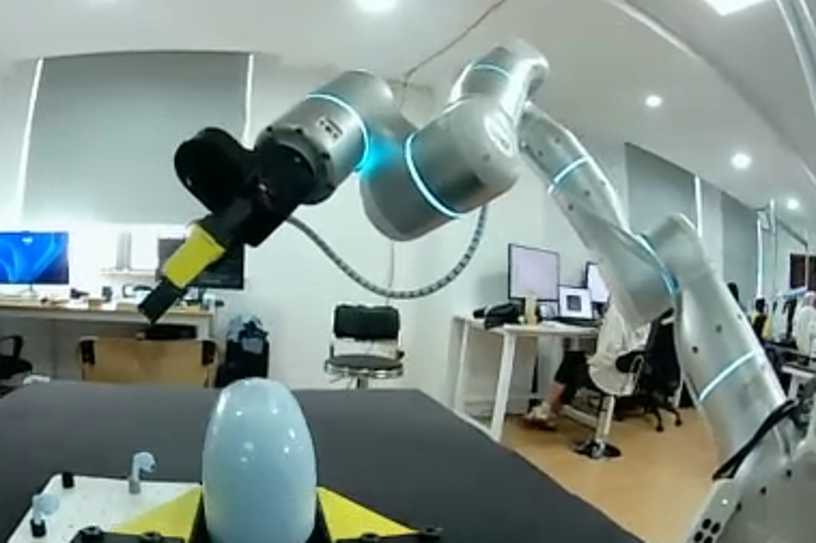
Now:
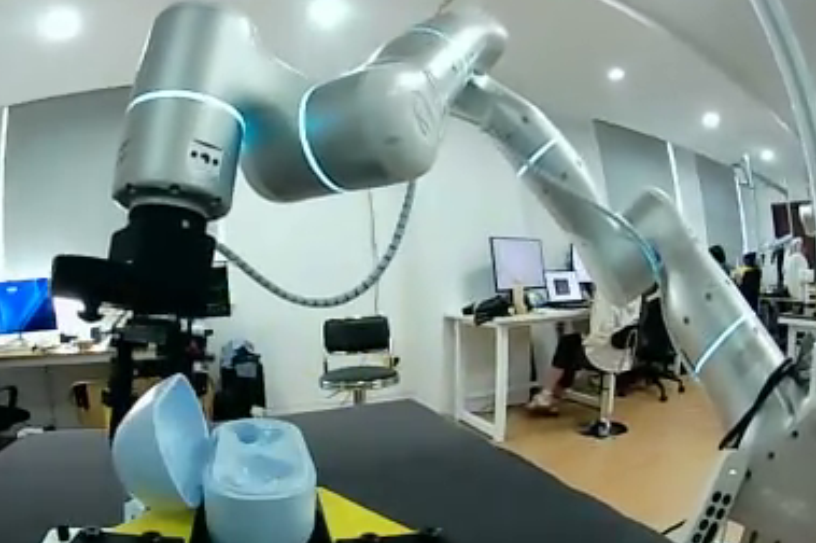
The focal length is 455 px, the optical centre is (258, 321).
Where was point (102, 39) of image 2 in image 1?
[146, 2]
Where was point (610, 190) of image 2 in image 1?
[633, 214]
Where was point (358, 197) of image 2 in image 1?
hidden
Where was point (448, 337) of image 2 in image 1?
[456, 338]
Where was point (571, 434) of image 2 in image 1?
[565, 450]
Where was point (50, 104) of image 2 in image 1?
[87, 60]
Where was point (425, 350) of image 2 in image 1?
[431, 347]
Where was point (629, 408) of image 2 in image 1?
[625, 433]
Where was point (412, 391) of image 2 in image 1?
[415, 385]
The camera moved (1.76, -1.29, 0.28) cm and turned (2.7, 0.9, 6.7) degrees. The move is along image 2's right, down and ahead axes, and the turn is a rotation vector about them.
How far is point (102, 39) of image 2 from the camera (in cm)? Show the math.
Same point in image 1: (146, 2)
Lens distortion: too large to triangulate
Depth ≈ 210.8 cm
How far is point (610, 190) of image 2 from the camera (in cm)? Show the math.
Same point in image 1: (633, 214)
Lens distortion: too large to triangulate
Depth ≈ 301.4 cm
